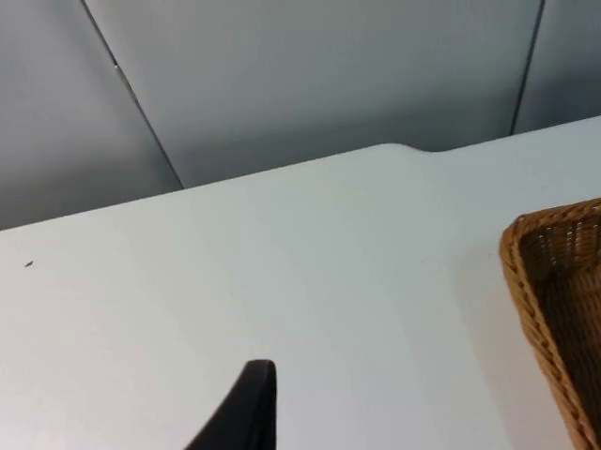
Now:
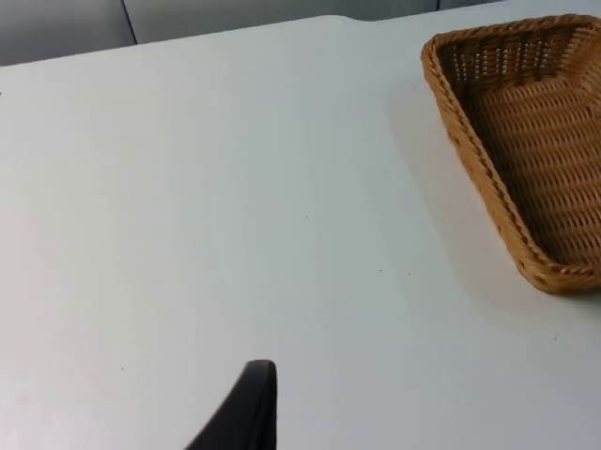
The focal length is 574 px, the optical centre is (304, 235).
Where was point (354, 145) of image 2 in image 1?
[419, 344]
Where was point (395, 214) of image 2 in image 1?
out of view
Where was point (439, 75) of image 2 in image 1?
[521, 284]
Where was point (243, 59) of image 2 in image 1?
[290, 210]
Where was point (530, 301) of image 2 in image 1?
out of view
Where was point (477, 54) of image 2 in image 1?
[568, 233]
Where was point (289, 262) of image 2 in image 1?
out of view
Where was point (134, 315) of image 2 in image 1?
out of view
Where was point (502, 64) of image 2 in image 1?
[599, 240]
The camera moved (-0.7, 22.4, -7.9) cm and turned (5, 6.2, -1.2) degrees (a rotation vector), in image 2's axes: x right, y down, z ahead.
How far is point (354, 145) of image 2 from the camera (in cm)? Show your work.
Same point in image 1: (419, 344)
Lens distortion: small
Corrected for the turn = (419, 344) rotated by (-5, -6.2, 1.2) degrees = (354, 397)
Disparity in y = 397 − 145 = 252 px
Pixels from centre = 397 − 235 = 162 px
Depth = (focal length × move down − pixels from centre × move ahead) ÷ disparity = (574 × 22.4 − 162 × (-7.9)) ÷ 252 = (12857.6 − (-1279.8)) ÷ 252 = 14137.4 ÷ 252 = 56.1 cm
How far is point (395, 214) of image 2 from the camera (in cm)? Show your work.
Same point in image 1: out of view, so can't triangulate
Depth ≈ 51.2 cm
